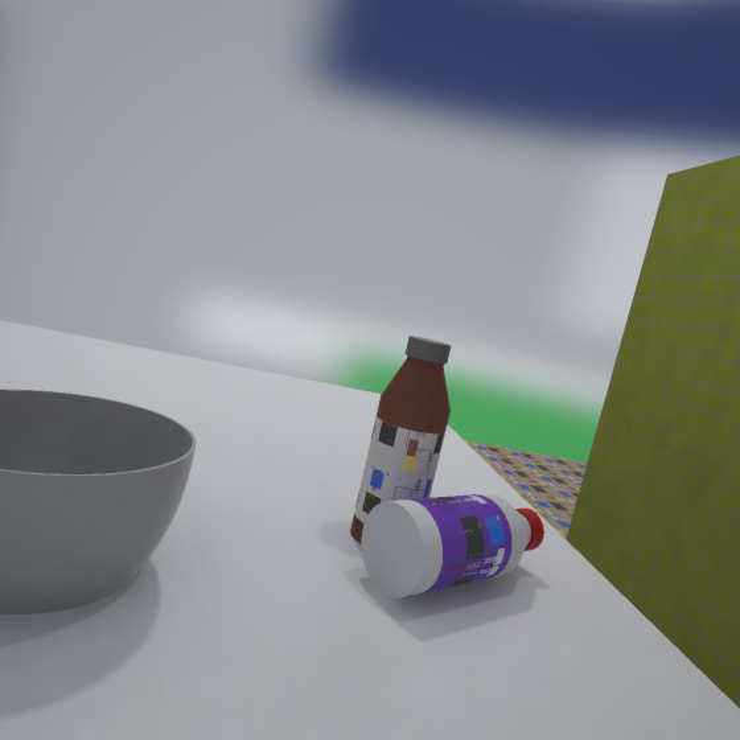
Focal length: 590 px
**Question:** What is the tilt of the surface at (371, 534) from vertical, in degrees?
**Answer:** 0°.

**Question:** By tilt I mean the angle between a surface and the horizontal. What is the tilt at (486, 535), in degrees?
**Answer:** 59°.

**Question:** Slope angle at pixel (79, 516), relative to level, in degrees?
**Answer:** 86°.

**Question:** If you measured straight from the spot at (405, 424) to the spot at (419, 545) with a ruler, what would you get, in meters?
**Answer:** 0.088 m.

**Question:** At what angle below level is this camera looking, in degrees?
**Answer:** 7°.

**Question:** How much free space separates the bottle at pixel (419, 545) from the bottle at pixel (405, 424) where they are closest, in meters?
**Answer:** 0.006 m.

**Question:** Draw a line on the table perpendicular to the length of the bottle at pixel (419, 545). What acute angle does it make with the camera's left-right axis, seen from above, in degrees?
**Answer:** 50°.

